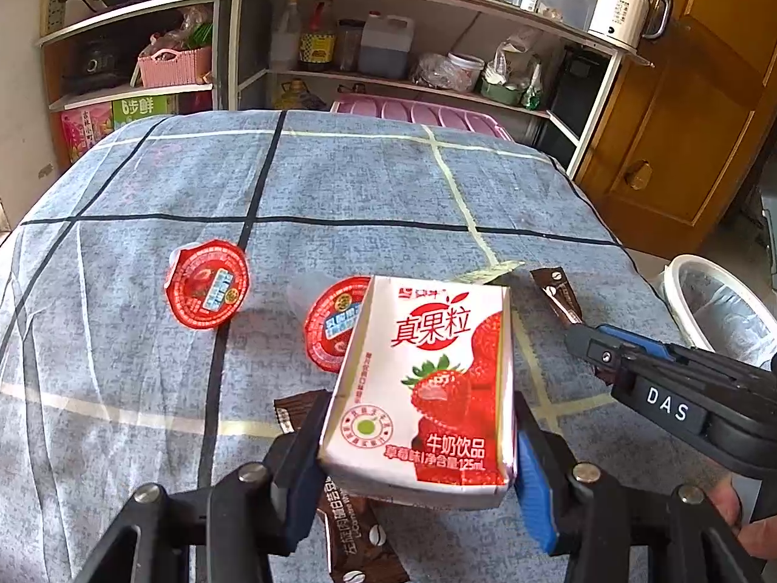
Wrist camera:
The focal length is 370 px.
far object the white trash bin vs the strawberry milk carton ... white trash bin
the brown wrapper seen at (363, 561) camera range (centimeters) ... 11.0
the strawberry milk carton width across (centimeters) ... 5.0
